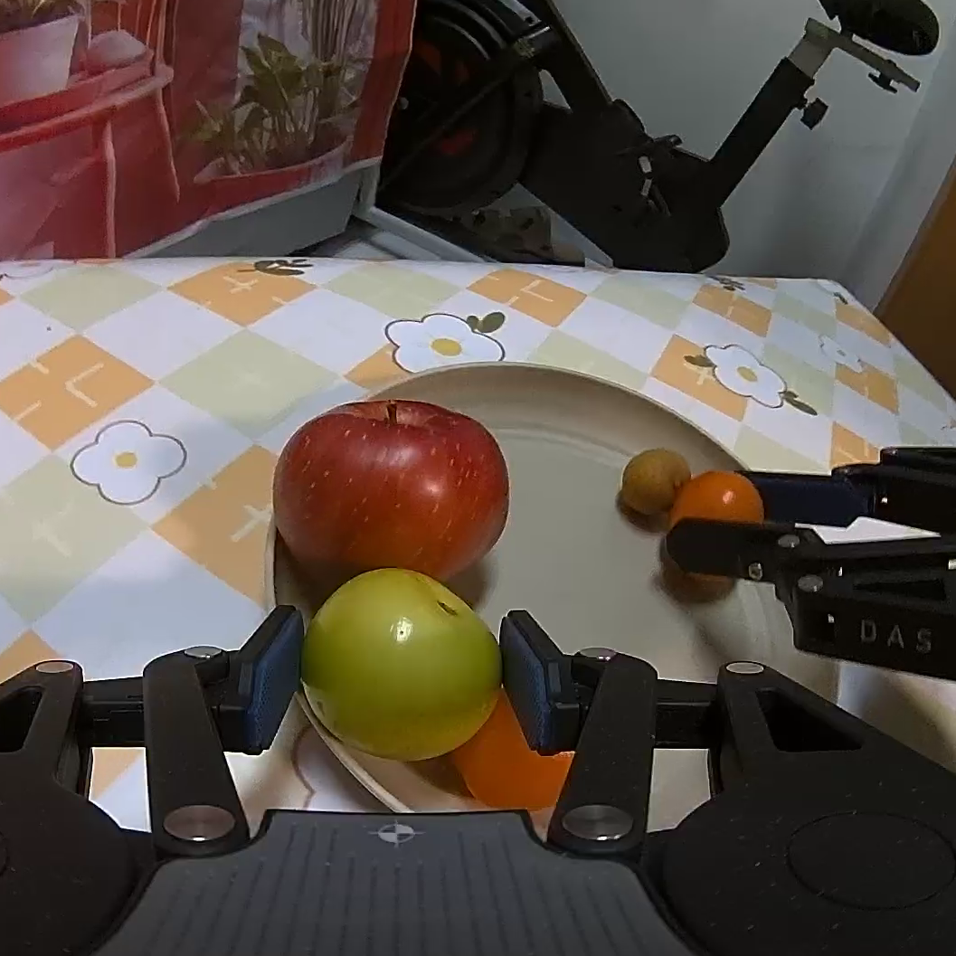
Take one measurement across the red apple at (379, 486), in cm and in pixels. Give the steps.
True size: about 6.6 cm
Edge pixels: (275, 478), (507, 497)
Size in the image = sqrt((507 - 275)^2 + (497 - 478)^2) = 233 px
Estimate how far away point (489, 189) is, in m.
1.24
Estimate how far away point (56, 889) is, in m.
0.05
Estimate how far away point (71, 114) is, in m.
0.64
